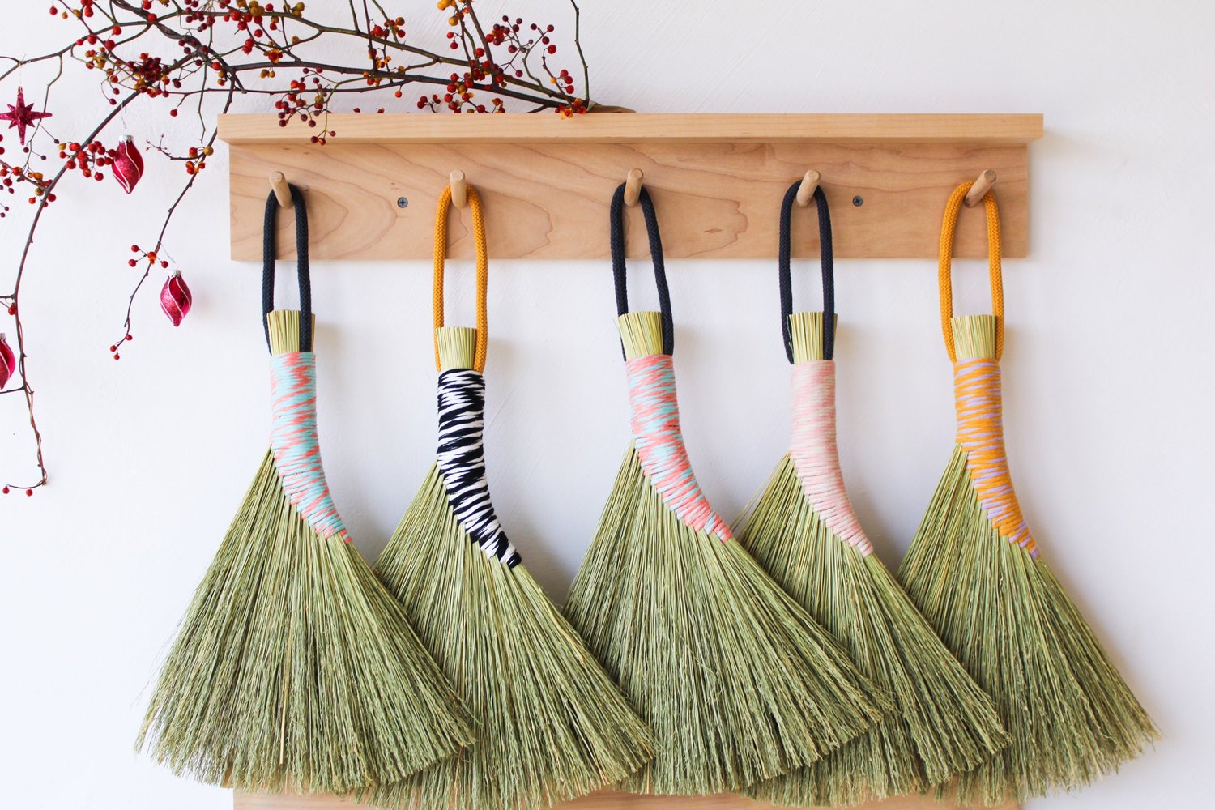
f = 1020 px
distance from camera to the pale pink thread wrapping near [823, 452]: 0.64 m.
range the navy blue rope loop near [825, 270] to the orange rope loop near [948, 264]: 0.08 m.
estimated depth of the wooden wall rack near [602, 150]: 0.66 m.
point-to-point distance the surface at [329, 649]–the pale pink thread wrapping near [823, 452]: 0.32 m.
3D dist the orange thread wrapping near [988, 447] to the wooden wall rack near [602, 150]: 0.31 m.
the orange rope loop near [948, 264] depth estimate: 0.66 m.
